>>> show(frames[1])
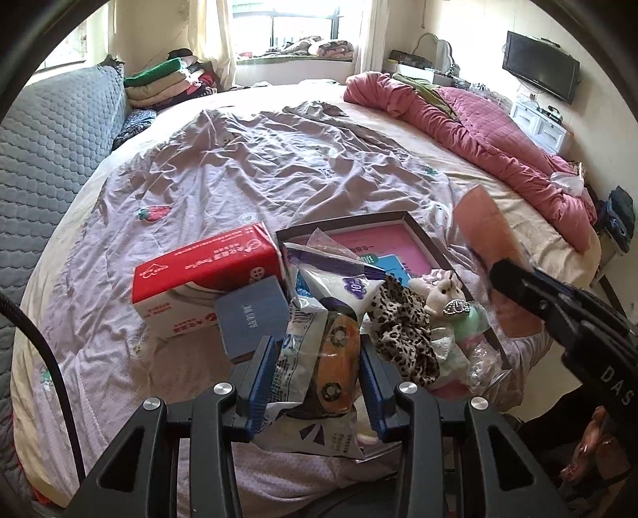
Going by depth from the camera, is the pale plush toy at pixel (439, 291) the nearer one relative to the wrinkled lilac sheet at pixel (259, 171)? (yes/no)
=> yes
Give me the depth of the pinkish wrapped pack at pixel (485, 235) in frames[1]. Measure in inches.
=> 4.6 in
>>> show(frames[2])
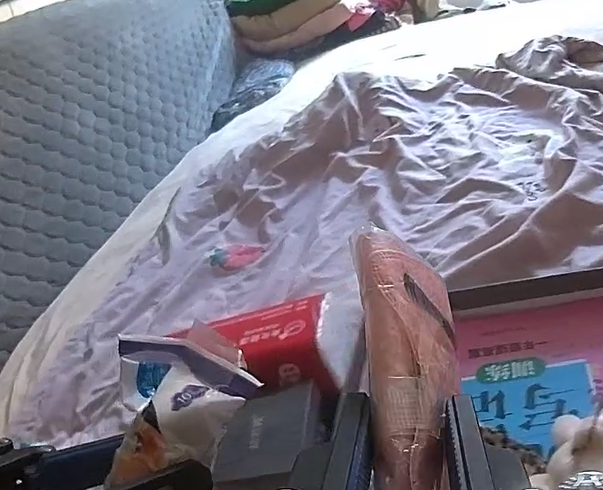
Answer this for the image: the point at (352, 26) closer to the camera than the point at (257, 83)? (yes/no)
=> no
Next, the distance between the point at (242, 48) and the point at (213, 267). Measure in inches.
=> 59.3 in
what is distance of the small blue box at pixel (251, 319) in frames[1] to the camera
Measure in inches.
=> 9.2 in
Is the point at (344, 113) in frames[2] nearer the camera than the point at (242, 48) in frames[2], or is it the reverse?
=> the point at (344, 113) in frames[2]
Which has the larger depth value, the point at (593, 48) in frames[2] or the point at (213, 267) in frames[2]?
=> the point at (593, 48) in frames[2]
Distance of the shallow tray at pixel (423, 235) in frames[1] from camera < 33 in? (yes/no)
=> yes
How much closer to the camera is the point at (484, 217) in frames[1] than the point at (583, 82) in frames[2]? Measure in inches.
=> 20.7 in
